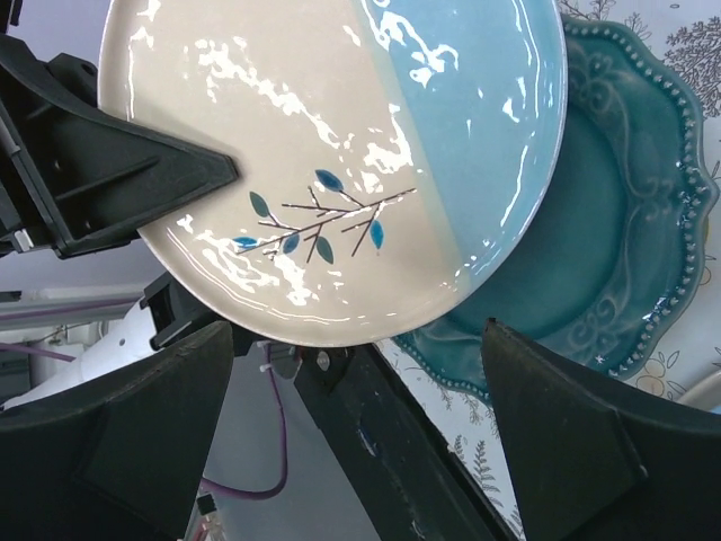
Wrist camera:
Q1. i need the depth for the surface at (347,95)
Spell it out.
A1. nineteen centimetres

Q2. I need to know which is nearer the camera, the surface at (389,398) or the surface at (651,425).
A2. the surface at (651,425)

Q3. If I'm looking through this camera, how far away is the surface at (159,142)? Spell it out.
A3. twenty centimetres

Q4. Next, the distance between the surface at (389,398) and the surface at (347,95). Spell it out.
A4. twenty-seven centimetres

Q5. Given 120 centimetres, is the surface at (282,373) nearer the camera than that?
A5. yes

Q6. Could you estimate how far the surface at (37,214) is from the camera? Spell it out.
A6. twenty centimetres

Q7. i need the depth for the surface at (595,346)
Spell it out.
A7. twenty centimetres

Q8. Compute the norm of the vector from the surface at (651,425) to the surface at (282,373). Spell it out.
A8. forty-nine centimetres

